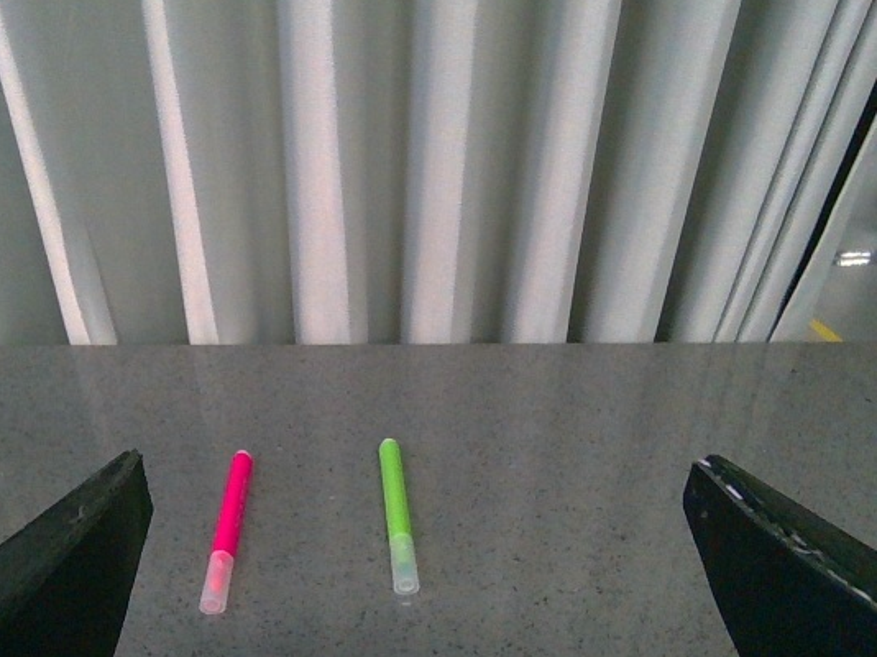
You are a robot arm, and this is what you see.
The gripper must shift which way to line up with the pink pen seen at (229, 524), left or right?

Left

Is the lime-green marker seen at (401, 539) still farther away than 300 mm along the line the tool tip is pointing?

No

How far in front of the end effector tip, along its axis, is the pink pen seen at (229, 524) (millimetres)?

Roughly 237 mm

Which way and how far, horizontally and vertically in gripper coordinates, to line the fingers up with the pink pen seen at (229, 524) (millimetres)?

Left by 92 mm, down by 265 mm

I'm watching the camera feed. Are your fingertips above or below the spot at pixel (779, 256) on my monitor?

Below

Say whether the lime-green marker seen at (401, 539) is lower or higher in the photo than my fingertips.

Lower

